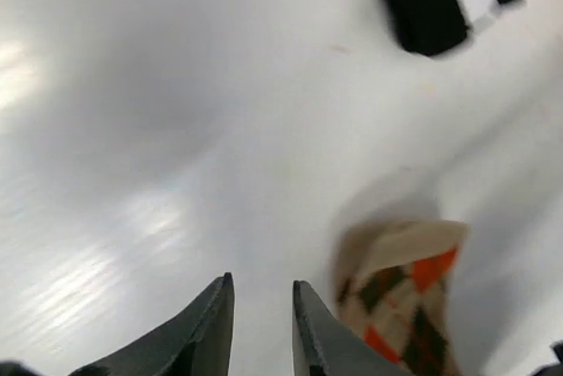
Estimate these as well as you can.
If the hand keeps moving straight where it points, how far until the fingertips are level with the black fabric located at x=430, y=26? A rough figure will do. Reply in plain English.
The axial distance from the jaws to the black fabric located at x=430, y=26 is 13 centimeters.

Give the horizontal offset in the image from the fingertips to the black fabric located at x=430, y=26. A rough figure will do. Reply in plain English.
The left-right offset of the black fabric located at x=430, y=26 with respect to the end effector is 7 centimeters right.

